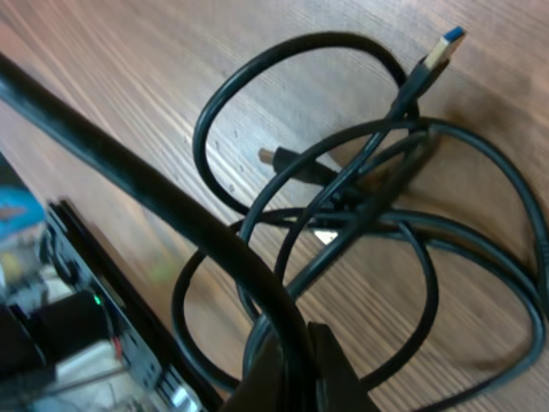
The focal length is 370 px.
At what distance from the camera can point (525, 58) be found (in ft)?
0.484

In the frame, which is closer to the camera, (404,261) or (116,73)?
(404,261)

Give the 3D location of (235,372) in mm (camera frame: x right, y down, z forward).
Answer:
(-35, 151, 339)

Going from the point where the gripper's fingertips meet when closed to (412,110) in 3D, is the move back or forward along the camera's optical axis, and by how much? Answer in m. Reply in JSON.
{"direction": "forward", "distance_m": 0.070}

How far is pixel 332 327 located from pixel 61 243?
33.8 centimetres

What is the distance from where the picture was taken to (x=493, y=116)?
16.0 cm

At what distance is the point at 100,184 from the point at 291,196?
0.251m

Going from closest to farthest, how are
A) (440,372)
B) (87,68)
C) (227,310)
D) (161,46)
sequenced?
(440,372) < (161,46) < (227,310) < (87,68)

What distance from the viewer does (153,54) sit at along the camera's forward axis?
296 millimetres

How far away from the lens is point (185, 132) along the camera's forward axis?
29.5 cm

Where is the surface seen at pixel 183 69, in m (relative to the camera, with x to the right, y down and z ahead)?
(-0.066, -0.101, 0.279)

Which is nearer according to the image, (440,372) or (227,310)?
(440,372)

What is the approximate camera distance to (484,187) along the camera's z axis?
17.0cm

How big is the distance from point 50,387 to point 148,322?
0.309ft

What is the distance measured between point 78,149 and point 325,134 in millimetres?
173

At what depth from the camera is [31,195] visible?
2.041m

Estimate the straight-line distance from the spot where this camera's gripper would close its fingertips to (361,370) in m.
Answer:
0.177

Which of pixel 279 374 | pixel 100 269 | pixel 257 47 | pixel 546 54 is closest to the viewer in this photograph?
pixel 279 374

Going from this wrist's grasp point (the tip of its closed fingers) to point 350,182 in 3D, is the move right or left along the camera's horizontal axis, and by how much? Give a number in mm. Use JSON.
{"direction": "right", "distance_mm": 34}

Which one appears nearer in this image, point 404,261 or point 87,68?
point 404,261

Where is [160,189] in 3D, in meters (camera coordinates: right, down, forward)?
(-0.018, -0.003, 0.060)

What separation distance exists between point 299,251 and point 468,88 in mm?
143

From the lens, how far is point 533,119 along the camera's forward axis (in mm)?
151

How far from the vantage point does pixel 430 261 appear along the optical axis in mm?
186

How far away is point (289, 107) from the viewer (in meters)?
0.229

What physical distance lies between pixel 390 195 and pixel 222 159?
0.463ft

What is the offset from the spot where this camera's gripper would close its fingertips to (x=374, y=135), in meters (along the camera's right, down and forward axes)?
(0.042, -0.069, 0.084)
